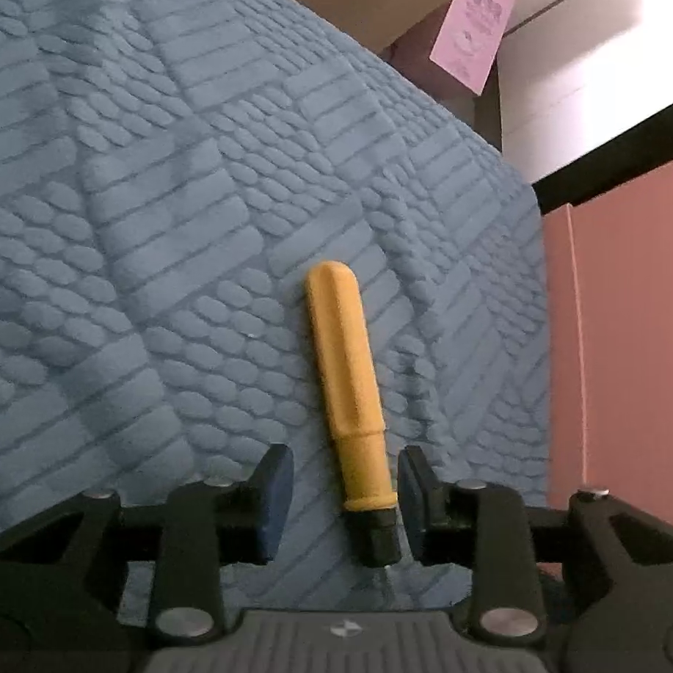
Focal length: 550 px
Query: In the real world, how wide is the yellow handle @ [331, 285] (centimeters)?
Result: 2 centimeters
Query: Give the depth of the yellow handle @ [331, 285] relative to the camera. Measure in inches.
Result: 8 inches
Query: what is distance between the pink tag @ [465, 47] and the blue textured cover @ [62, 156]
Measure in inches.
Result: 41 inches
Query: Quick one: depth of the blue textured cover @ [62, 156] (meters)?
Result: 0.17 meters
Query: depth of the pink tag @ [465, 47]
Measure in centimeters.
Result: 100 centimeters
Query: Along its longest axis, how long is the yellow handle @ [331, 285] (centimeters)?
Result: 9 centimeters
